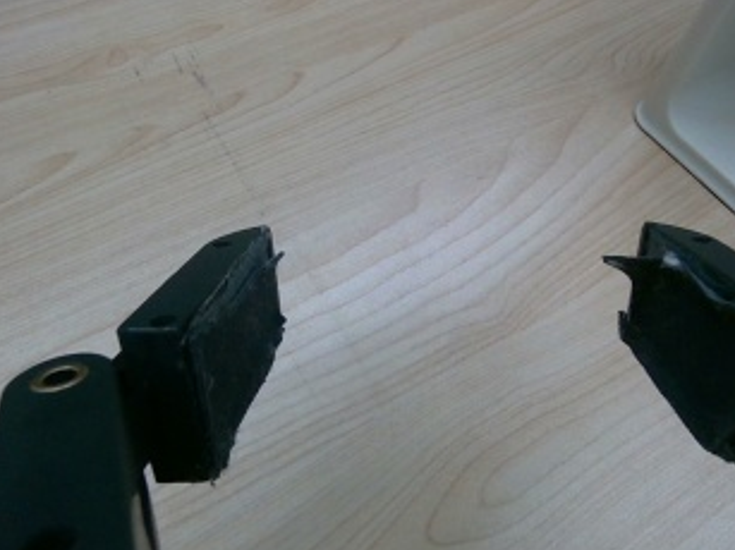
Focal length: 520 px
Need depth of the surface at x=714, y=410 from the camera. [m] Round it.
Roughly 0.08 m.
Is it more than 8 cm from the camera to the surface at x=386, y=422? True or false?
True.
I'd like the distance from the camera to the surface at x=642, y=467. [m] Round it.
Roughly 0.18 m.
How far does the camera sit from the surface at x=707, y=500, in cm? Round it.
Roughly 17 cm.
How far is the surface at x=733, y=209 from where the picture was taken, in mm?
Roughly 230 mm.
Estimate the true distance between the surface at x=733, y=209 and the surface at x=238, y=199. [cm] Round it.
Roughly 23 cm.
